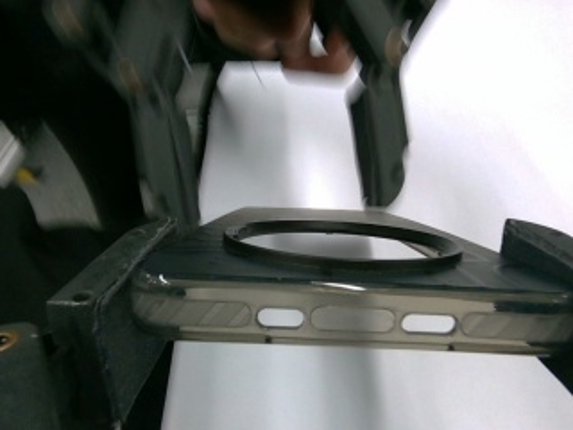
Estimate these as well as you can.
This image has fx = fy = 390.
### Could you estimate how far the case @ x=355, y=310 is from the camera? Use mm. If it isn't there, say 'can't see it'.
About 66 mm

